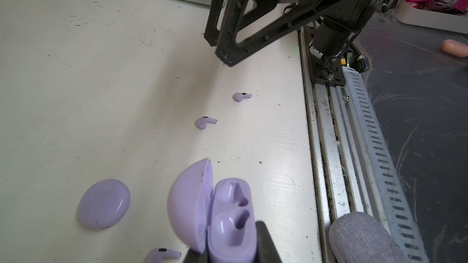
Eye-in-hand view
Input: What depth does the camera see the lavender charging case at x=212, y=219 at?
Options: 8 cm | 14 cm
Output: 8 cm
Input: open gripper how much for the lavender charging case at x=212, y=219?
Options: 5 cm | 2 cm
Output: 5 cm
